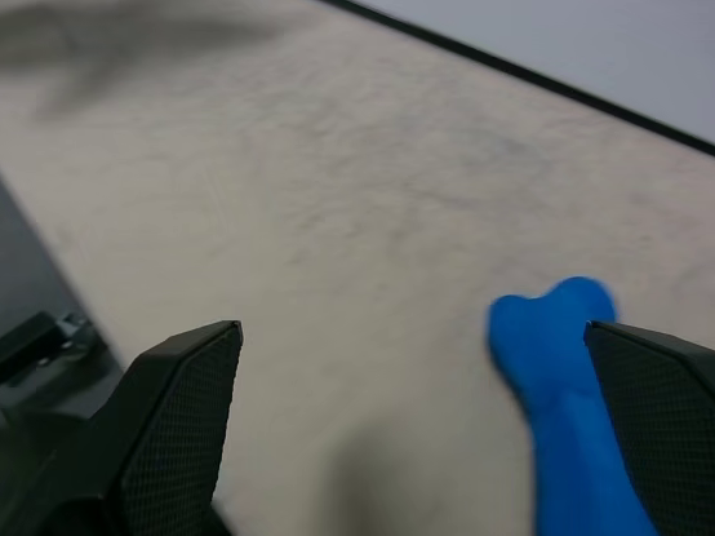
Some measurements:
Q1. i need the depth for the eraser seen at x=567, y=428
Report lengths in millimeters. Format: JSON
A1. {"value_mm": 124}

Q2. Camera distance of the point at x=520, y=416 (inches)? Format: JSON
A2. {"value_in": 5.4}

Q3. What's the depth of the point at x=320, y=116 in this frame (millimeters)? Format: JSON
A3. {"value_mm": 216}

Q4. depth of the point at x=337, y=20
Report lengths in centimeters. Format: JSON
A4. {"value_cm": 25.7}

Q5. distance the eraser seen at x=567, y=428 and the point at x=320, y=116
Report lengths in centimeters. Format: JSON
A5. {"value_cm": 15.3}

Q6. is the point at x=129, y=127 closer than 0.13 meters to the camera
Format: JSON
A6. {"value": false}

